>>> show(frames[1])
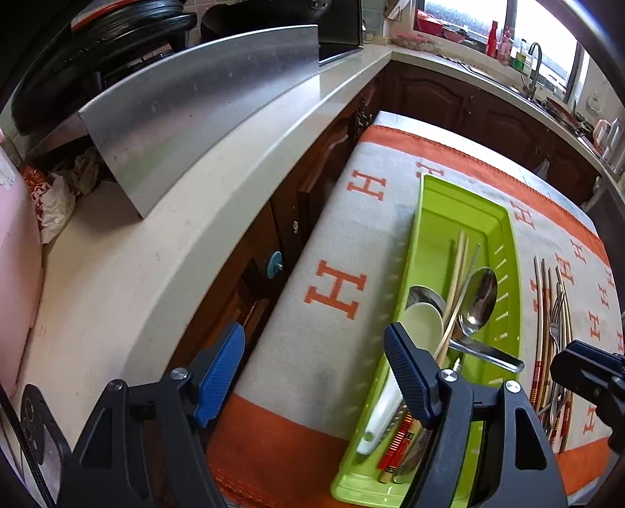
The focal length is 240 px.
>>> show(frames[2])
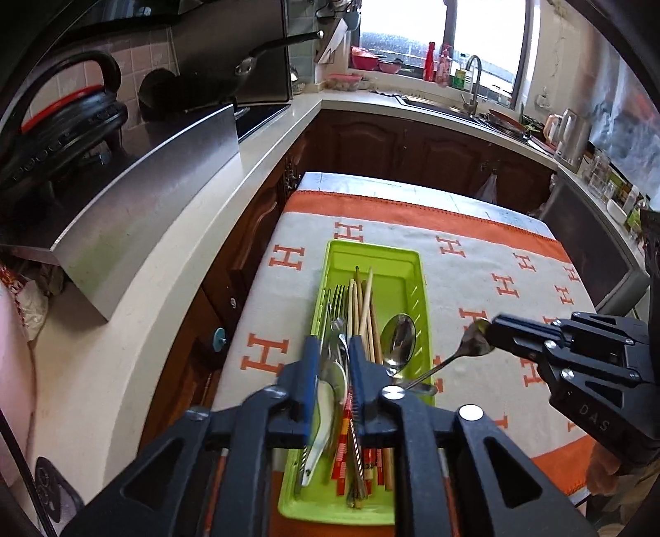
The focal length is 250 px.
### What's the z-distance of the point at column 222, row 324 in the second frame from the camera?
Roughly 350 mm

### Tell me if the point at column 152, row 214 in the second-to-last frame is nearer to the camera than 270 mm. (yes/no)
Yes

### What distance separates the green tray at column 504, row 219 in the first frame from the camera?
Roughly 209 mm

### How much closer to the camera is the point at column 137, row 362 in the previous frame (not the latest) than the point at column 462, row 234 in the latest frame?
323 mm

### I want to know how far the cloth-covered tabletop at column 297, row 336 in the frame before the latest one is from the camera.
Roughly 192 mm

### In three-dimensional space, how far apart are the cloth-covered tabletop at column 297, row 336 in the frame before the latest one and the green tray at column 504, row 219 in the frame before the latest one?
Roughly 262 mm

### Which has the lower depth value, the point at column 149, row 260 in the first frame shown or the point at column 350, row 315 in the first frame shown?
The point at column 149, row 260 in the first frame shown

